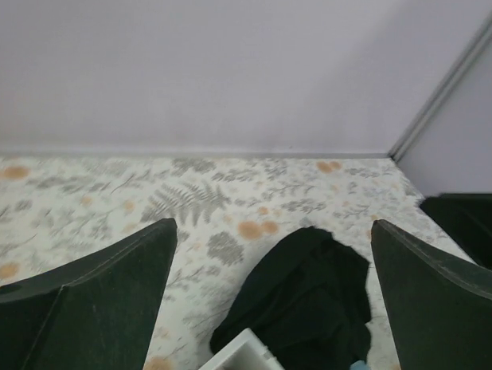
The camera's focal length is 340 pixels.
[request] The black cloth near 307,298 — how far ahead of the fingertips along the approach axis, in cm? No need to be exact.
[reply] About 7 cm along the axis.
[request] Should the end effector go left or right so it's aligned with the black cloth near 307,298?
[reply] The answer is right.
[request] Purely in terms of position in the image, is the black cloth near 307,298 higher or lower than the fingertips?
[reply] The black cloth near 307,298 is lower in the image.
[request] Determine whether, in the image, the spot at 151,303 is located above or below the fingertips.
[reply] The spot at 151,303 appears below the fingertips in the image.
